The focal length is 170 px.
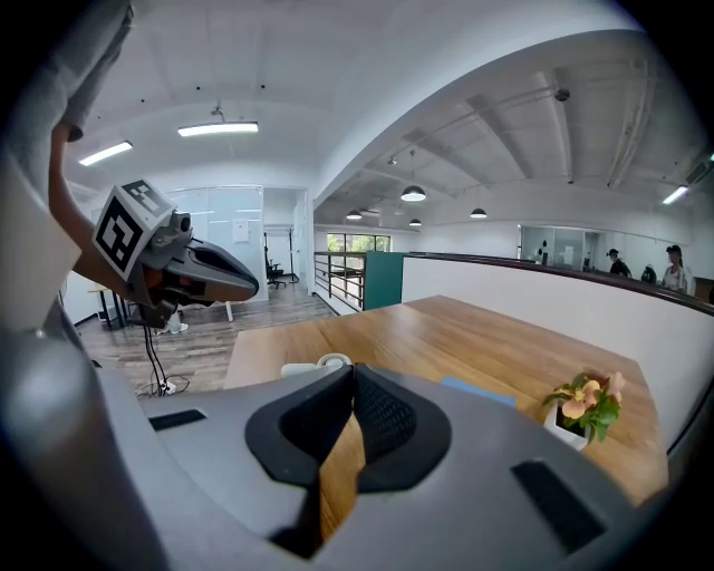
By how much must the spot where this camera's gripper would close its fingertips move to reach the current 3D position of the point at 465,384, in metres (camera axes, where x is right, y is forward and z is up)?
(0.230, 0.177, -0.162)

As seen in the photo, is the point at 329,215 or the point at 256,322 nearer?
the point at 256,322

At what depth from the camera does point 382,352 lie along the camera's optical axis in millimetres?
420

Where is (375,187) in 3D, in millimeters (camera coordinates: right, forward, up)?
(591, 5389, 3224)

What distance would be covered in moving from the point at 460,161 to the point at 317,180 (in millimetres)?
3907

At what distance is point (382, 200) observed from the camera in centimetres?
577.8

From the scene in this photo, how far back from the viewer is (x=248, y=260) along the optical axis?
10.003 ft

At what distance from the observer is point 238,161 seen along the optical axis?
2.556 metres

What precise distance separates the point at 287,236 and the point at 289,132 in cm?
295.4

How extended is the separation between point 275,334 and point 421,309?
599mm

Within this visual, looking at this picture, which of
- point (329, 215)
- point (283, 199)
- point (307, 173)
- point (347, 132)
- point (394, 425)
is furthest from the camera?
point (329, 215)

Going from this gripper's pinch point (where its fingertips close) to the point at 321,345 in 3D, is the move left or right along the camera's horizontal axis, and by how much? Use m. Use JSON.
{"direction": "left", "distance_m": 0.096}

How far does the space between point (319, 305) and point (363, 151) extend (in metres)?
2.581

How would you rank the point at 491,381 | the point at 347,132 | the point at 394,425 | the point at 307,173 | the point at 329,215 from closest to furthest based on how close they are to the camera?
1. the point at 394,425
2. the point at 491,381
3. the point at 347,132
4. the point at 307,173
5. the point at 329,215

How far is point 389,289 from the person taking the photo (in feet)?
4.695

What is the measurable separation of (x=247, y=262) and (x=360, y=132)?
303.3 centimetres

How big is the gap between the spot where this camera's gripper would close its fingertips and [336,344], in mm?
382

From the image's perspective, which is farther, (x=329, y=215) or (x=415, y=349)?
(x=329, y=215)

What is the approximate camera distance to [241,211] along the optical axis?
284.1 centimetres

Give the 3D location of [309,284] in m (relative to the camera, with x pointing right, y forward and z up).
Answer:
(-1.124, 3.795, -0.093)

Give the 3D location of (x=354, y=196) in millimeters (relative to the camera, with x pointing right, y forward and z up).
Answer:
(-145, 5576, 2967)

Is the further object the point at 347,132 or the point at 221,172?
the point at 221,172

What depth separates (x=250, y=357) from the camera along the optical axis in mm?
369

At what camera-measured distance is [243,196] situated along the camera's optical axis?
2.808 metres

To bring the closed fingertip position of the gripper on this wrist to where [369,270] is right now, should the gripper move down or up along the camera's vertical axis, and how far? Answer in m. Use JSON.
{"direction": "up", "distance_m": 0.162}

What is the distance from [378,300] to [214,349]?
1.922 meters

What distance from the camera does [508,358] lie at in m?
0.345
